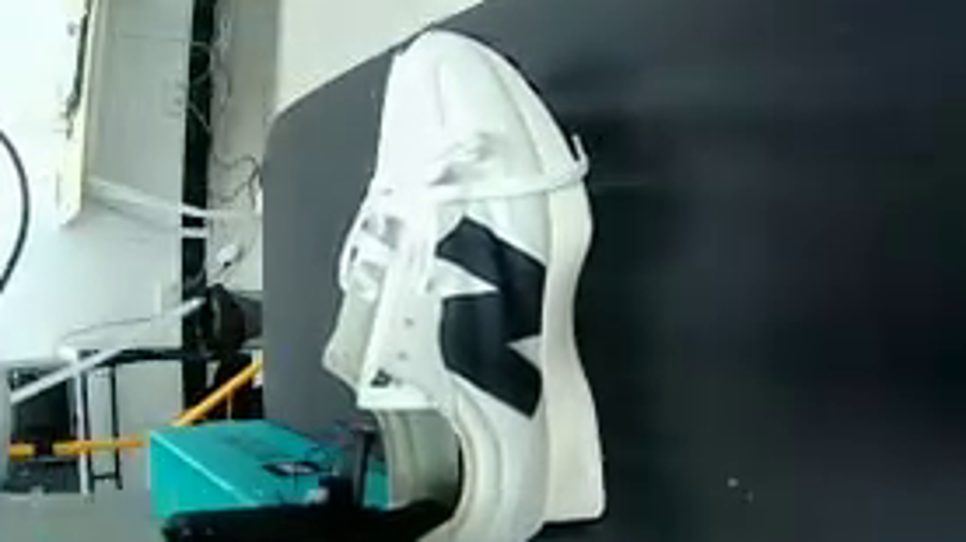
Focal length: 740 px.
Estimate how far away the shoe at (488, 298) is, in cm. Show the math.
Physical span ≈ 12.0 cm
Opposite edges: (341, 306), (572, 294)
Apparent span = √((572 - 341)² + (306 - 294)²) = 231 px
Distance = focal length × physical span / apparent span = 740 × 12.0 / 231 = 38.4 cm
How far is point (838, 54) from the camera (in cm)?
31.1
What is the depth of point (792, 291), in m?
0.351
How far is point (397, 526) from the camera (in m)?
0.339
